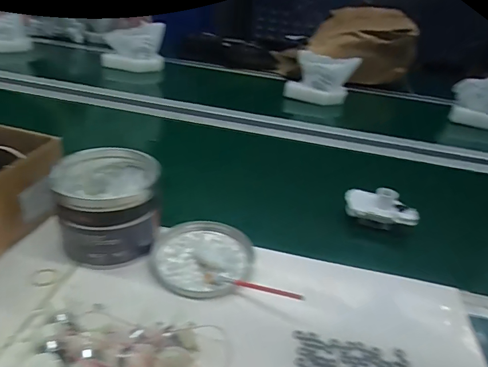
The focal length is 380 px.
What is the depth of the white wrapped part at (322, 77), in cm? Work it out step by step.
Endpoints: (284, 84), (347, 94)
Physical size ≈ 19.3 cm
Apparent size = √((347 - 284)² + (94 - 84)²) = 64 px
Depth = focal length × physical size / apparent size = 380 × 19.3 / 64 = 114.6 cm
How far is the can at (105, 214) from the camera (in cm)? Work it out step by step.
Endpoints: (105, 147), (105, 267)
Physical size ≈ 15.6 cm
Apparent size = 267 - 147 = 120 px
Depth = focal length × physical size / apparent size = 380 × 15.6 / 120 = 49.4 cm
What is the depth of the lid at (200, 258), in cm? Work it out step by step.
Endpoints: (149, 259), (254, 259)
Physical size ≈ 14.0 cm
Apparent size = 254 - 149 = 105 px
Depth = focal length × physical size / apparent size = 380 × 14.0 / 105 = 50.7 cm
